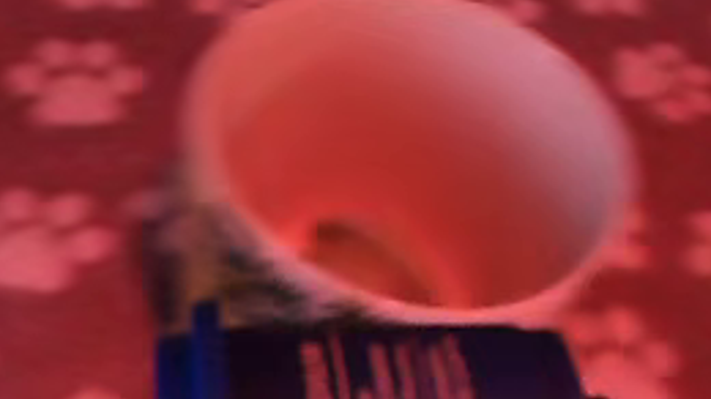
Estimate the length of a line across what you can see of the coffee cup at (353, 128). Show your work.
Real size ≈ 8.2 cm
Edges: (192, 68), (620, 229)
Size in pixels = √((620 - 192)² + (229 - 68)²) = 457 px
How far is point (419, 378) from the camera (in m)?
0.115
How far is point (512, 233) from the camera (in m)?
0.264
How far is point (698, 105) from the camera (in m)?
0.361
